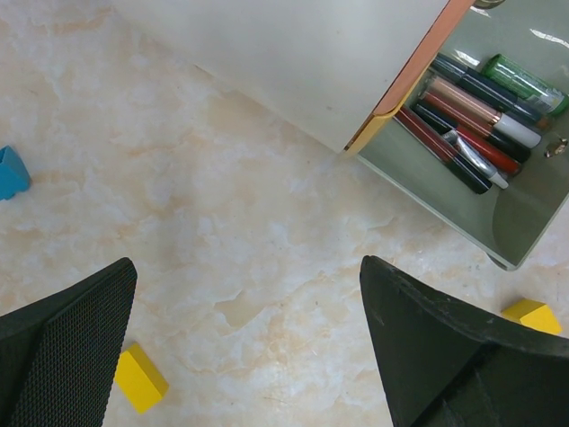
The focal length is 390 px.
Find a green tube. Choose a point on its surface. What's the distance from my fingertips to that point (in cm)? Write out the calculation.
Where the fingertips would meet: at (247, 266), depth ≈ 14.9 cm
Green tube: at (544, 96), depth ≈ 30.9 cm
Forward = object depth − fingertip depth = 30.9 − 14.9 = 16.0 cm
Right of the fingertips ≈ 23.9 cm
Down from the fingertips ≈ -11.5 cm
Distance = √(forward² + right² + down²) = √(16.0² + 23.9² + (-11.5)²) = 31.0 cm
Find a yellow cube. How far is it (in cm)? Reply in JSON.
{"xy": [141, 382], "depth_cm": 32.1}
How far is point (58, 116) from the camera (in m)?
0.36
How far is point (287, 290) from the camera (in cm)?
34.2
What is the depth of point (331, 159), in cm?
34.4
